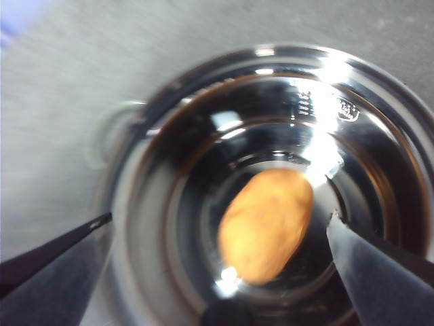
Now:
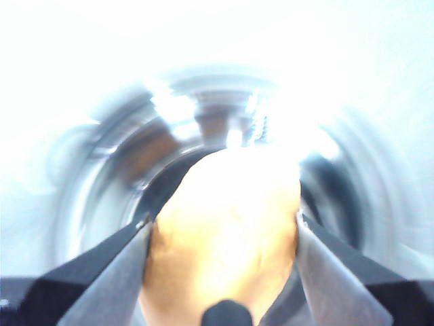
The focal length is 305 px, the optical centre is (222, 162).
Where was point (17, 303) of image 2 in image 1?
on the gripper
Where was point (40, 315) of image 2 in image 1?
on the gripper
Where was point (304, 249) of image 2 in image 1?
on the gripper
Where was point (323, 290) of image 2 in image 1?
on the gripper
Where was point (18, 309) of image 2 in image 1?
on the gripper
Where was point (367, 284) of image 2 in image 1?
on the gripper
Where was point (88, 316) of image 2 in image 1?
on the gripper
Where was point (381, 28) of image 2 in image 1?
out of view
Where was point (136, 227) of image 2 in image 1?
on the gripper
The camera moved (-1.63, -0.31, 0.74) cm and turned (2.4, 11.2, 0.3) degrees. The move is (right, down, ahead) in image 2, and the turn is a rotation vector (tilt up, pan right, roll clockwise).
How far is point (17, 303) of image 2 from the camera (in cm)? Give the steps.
Same point in image 1: it moves with the camera, so can't triangulate
Depth by eye ≈ 5.8 cm
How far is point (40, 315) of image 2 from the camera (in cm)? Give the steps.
Same point in image 1: it moves with the camera, so can't triangulate
Depth by eye ≈ 6.4 cm
